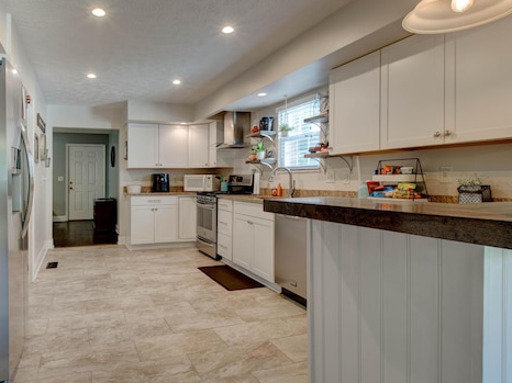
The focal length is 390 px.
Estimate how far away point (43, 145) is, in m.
5.61
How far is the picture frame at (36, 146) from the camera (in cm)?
483.6
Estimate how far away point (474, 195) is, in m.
2.43
